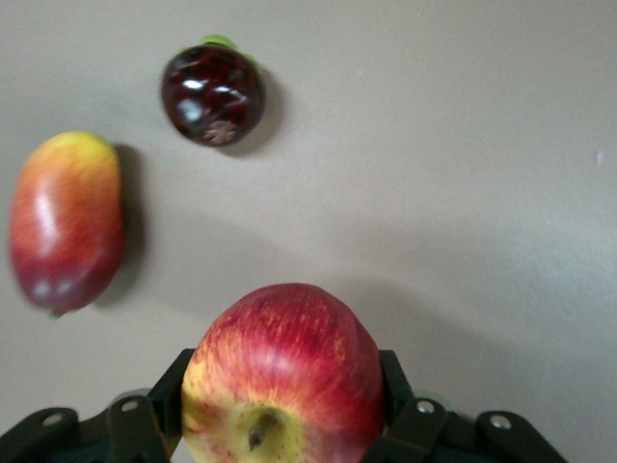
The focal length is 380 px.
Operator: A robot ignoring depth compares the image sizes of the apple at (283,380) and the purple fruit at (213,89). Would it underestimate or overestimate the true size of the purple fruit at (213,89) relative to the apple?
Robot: Underestimate
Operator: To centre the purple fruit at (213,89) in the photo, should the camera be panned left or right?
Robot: Left
